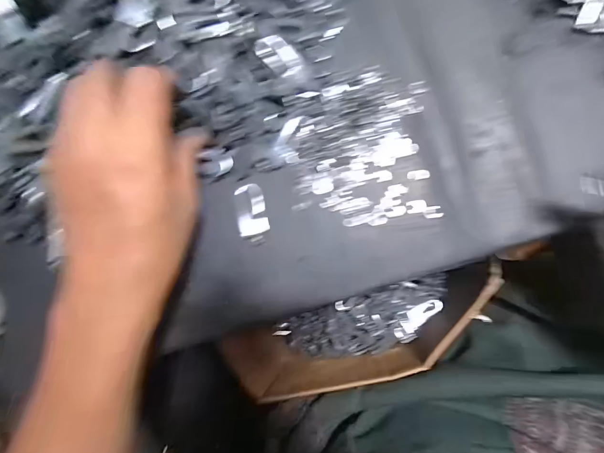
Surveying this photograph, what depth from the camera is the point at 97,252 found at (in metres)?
0.17

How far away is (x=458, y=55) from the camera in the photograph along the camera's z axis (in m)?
0.23

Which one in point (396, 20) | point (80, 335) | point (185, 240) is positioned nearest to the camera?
point (80, 335)

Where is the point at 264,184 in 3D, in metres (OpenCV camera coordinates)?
(-0.026, -0.031, 0.247)

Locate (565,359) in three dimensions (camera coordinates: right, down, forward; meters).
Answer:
(0.244, 0.123, 0.297)

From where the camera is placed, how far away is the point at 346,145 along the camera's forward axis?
0.793ft

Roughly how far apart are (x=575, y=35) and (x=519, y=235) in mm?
141

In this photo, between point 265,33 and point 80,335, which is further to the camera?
point 265,33

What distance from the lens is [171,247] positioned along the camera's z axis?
0.20 m

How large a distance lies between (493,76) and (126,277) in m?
0.26

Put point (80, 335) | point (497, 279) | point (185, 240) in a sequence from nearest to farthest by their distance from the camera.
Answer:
point (80, 335) → point (185, 240) → point (497, 279)

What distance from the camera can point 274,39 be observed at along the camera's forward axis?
0.741 ft

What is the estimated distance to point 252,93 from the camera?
236 mm

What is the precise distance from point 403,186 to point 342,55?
102 mm

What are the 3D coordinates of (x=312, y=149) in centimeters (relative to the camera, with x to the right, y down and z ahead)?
(0.8, -5.5, 24.4)

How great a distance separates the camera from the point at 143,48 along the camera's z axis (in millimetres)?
221

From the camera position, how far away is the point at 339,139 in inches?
9.52

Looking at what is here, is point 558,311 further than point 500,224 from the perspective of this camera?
Yes

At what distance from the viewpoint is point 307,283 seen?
24.6cm

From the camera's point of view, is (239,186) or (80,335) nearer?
(80,335)

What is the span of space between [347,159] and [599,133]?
170 millimetres

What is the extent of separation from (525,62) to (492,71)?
2.4 cm

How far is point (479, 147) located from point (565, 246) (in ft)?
0.59
